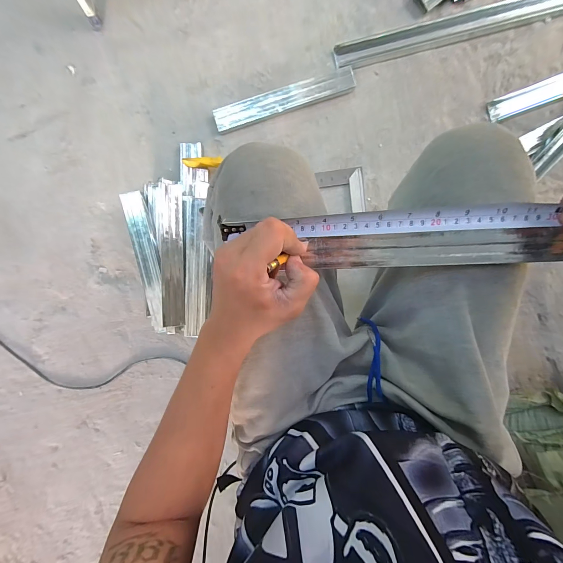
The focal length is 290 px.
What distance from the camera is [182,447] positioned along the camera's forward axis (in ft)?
0.930

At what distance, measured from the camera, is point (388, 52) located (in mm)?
651

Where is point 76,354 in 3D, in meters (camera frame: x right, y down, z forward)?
(-0.557, 0.197, 0.776)

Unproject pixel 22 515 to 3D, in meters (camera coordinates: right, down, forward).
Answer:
(-0.772, 0.696, 0.854)

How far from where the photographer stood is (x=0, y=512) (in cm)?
86.8

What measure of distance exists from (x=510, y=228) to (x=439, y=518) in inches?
9.66

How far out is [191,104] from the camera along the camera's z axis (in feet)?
2.279

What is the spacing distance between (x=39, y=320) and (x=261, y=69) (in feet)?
2.821

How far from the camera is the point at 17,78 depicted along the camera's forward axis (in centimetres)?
70.1

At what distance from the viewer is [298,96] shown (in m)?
0.661

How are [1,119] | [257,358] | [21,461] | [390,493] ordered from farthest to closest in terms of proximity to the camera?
[21,461] > [1,119] > [257,358] > [390,493]

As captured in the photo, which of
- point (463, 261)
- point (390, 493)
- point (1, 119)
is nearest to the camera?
point (390, 493)

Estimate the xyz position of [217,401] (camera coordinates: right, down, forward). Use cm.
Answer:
(-6.3, 11.8, 28.1)

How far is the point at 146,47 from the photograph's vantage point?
68.6 cm

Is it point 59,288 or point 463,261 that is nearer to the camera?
point 463,261

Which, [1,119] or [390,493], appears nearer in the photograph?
[390,493]

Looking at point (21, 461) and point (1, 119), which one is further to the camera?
point (21, 461)

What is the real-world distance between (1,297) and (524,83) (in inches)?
55.19

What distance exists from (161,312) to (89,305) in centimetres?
23.6

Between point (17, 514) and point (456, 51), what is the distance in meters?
1.720

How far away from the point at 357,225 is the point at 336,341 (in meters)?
0.134

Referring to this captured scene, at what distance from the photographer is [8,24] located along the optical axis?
2.258 feet

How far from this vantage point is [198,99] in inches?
27.26
